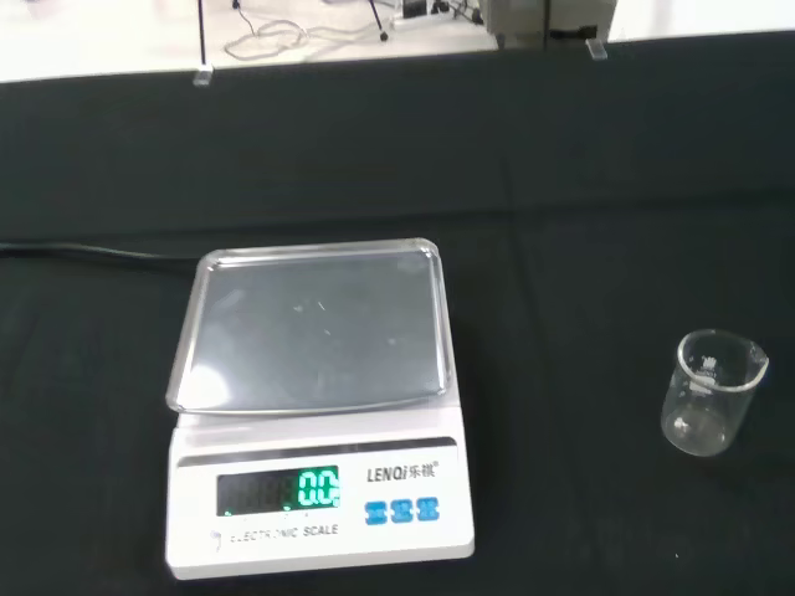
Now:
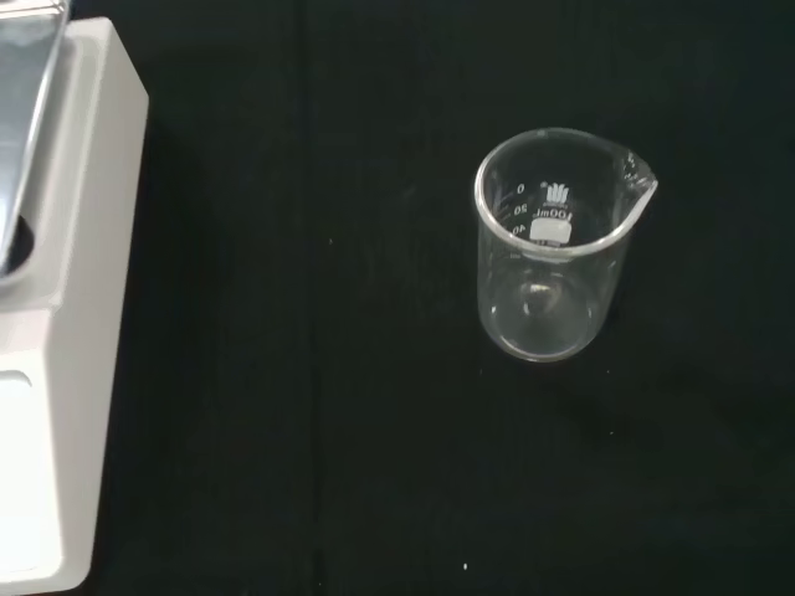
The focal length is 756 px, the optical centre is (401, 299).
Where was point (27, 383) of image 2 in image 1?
[454, 443]
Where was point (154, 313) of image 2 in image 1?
[471, 419]
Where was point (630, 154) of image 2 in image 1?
[753, 344]
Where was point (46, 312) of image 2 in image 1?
[458, 408]
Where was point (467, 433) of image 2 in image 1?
[664, 492]
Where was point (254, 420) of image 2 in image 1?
[541, 479]
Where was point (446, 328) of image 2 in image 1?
[641, 436]
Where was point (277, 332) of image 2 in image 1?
[544, 433]
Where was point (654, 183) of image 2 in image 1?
[766, 360]
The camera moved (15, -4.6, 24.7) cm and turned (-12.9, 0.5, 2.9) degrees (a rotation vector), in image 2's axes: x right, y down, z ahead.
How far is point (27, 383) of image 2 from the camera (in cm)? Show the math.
Same point in image 1: (454, 443)
Lens distortion: small
With the camera's turn undone = (454, 443) rotated by (12.9, -0.5, -2.9) degrees = (449, 268)
Disparity in x = 449 - 27 = 422 px
Pixels from centre = 449 - 401 = 48 px
Depth = (focal length · move right - pixels from centre · move ahead) / disparity = (756 · 15 - 48 · 24.7) / 422 = (11340 - 1185.6) / 422 = 10154.4 / 422 = 24.1 cm
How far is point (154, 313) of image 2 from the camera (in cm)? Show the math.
Same point in image 1: (471, 419)
Lens distortion: small
With the camera's turn undone = (471, 419) rotated by (12.9, -0.5, -2.9) degrees = (465, 244)
Disparity in x = 465 - 154 = 311 px
Pixels from centre = 465 - 401 = 64 px
Depth = (focal length · move right - pixels from centre · move ahead) / disparity = (756 · 15 - 64 · 24.7) / 311 = (11340 - 1580.8) / 311 = 9759.2 / 311 = 31.4 cm
